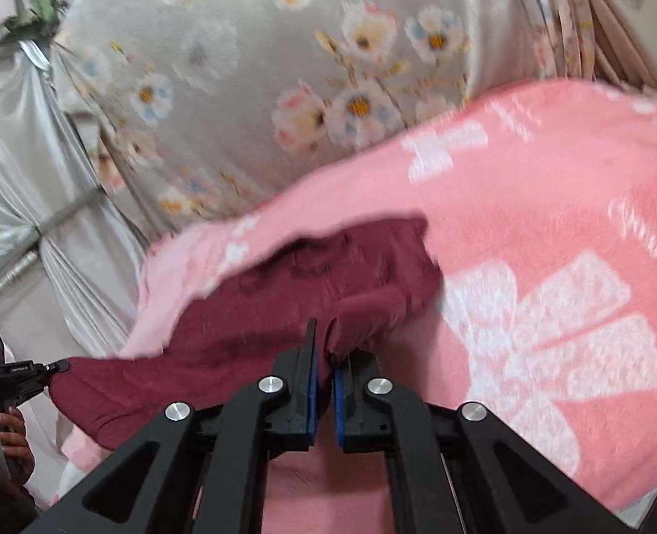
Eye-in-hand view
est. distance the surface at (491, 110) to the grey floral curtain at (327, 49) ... 47.2 cm
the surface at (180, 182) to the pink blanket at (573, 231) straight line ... 106.9 cm
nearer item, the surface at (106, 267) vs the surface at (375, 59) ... The surface at (375, 59)
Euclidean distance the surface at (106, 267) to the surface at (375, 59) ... 104.1 cm
